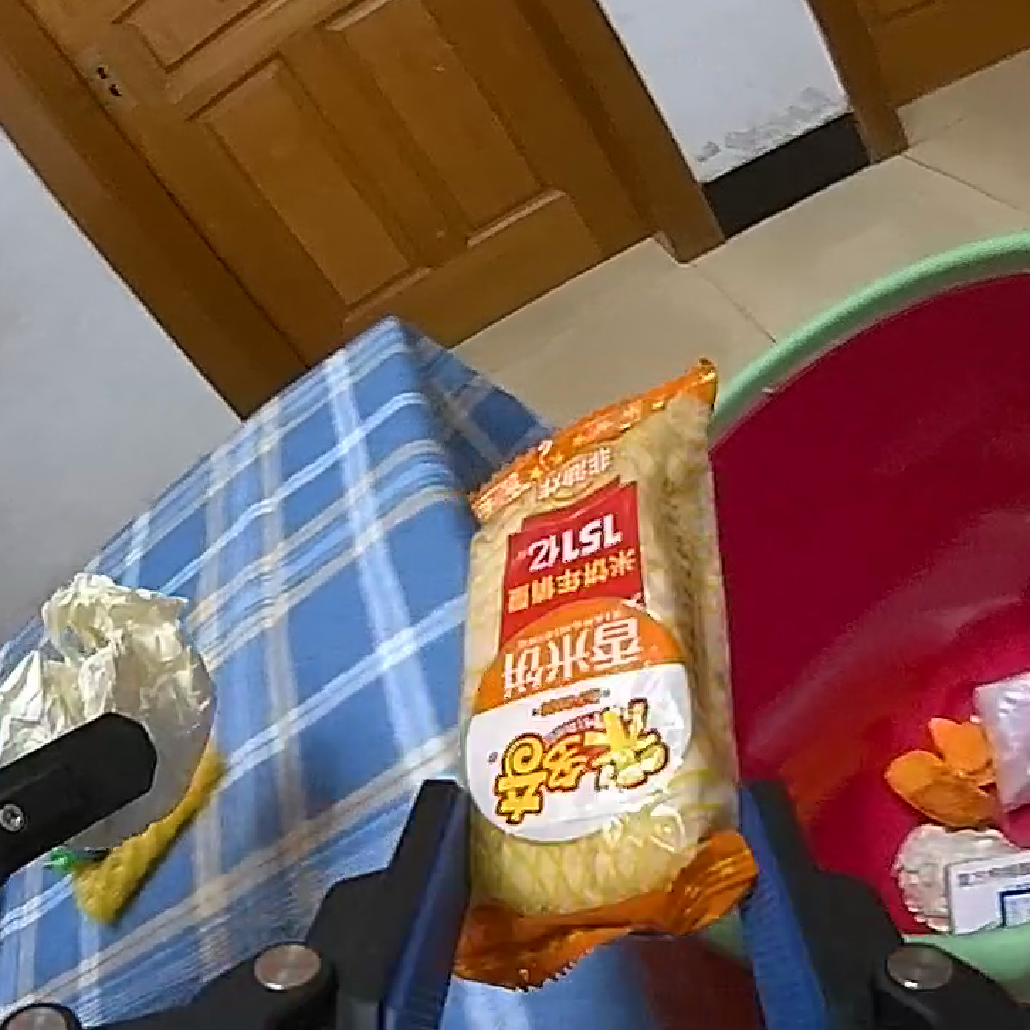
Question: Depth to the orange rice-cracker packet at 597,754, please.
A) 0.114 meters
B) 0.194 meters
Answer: A)

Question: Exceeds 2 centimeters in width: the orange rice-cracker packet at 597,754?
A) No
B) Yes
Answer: B)

